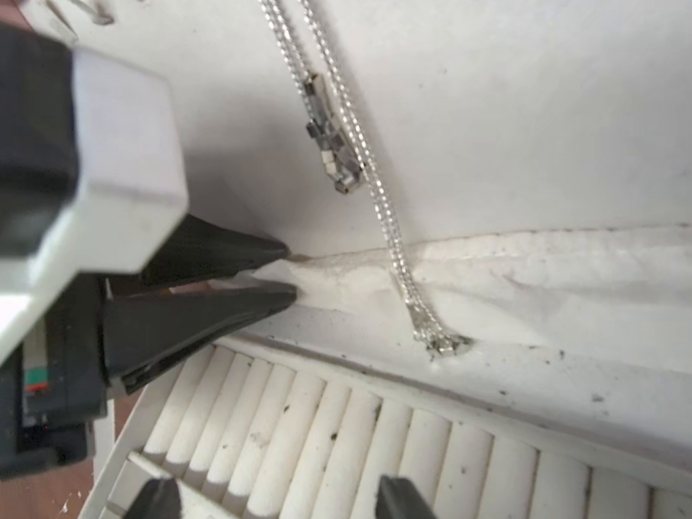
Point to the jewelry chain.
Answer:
(309, 67)

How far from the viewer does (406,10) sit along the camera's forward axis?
117mm

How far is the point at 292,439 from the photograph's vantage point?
8.49 inches

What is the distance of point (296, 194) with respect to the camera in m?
0.190

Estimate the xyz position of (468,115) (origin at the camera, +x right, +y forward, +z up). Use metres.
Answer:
(0.034, 0.136, 0.039)

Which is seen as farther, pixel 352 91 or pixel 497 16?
pixel 352 91

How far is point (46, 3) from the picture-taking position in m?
0.148

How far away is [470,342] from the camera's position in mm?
196

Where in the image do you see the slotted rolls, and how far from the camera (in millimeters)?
[364, 441], 204 millimeters

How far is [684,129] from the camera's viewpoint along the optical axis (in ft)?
0.393

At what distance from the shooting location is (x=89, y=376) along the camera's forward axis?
0.133 metres

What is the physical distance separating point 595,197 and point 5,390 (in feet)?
0.599

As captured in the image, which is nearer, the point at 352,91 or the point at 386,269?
the point at 352,91

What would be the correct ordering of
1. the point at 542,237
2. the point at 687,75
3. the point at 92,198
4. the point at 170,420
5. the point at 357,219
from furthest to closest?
the point at 170,420, the point at 357,219, the point at 542,237, the point at 687,75, the point at 92,198

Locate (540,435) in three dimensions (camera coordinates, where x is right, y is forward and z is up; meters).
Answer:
(0.069, 0.184, -0.060)

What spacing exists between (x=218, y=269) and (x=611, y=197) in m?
0.146

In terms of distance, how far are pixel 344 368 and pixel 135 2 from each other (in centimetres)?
16.9

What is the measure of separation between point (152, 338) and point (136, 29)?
4.23 inches

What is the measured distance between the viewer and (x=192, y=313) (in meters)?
0.169
